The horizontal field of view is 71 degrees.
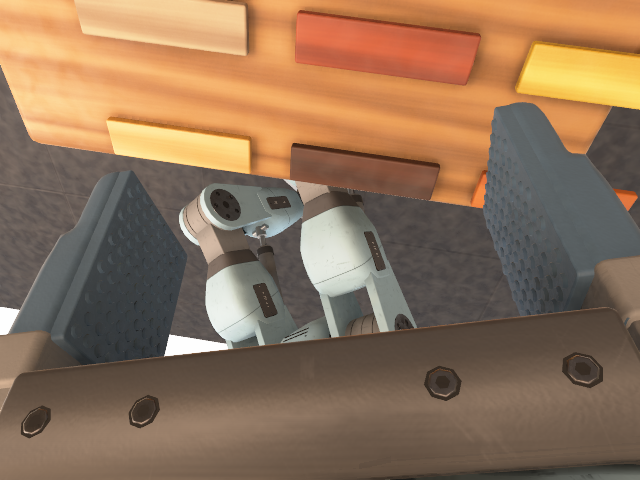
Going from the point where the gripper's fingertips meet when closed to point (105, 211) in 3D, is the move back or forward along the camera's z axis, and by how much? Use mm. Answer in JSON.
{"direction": "back", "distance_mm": 18}

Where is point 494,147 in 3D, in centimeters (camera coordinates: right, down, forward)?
(4.4, -2.4, 11.5)

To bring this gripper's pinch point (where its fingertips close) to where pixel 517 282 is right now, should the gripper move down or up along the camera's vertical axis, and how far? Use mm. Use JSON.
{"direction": "down", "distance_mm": 24}

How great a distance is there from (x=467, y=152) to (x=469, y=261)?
1340 mm

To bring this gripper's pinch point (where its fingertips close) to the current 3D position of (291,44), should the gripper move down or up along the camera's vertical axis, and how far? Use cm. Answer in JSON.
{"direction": "up", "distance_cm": 19.0}

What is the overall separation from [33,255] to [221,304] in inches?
61.44

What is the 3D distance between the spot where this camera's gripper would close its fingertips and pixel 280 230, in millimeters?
1226

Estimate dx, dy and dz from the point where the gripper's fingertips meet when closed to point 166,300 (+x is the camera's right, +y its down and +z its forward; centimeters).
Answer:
(-4.4, 3.1, 0.1)

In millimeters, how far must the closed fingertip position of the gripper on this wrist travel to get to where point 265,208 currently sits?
1140

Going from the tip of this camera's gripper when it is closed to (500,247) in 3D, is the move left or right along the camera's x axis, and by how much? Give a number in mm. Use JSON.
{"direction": "right", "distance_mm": 50}

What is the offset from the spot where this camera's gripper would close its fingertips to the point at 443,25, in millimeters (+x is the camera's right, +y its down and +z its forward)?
(121, -195, 309)

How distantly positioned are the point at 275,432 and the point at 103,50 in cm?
55.5

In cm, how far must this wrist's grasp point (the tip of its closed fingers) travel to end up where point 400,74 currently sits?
37.9

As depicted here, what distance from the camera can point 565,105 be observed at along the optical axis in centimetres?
47.6

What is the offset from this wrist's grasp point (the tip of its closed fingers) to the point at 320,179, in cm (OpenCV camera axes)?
(0.1, -6.2, 43.6)

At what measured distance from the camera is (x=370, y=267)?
88.3 cm

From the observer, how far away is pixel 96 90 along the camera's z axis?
538 millimetres

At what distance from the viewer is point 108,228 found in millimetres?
108

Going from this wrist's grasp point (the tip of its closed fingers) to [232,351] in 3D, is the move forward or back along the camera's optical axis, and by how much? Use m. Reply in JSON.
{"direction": "back", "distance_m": 0.060}

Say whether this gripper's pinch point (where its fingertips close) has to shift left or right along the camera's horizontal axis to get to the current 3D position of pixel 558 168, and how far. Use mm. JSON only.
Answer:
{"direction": "right", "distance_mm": 49}
